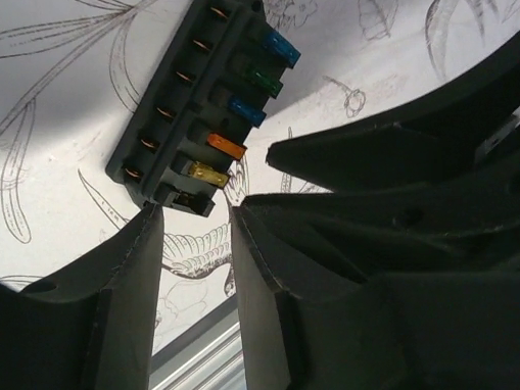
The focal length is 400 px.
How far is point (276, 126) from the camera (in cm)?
23.7
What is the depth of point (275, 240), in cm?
10.6
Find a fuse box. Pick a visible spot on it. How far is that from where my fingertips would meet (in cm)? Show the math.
Where the fingertips would meet: pixel (183, 213), depth ≈ 15.0 cm
Fuse box: pixel (199, 103), depth ≈ 16.6 cm
Forward = object depth - fingertip depth = 16.6 - 15.0 = 1.6 cm
Right of the fingertips ≈ 0.6 cm
Down from the fingertips ≈ -4.3 cm
Total distance = √(forward² + right² + down²) = √(1.6² + 0.6² + (-4.3)²) = 4.6 cm
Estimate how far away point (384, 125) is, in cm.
16.8
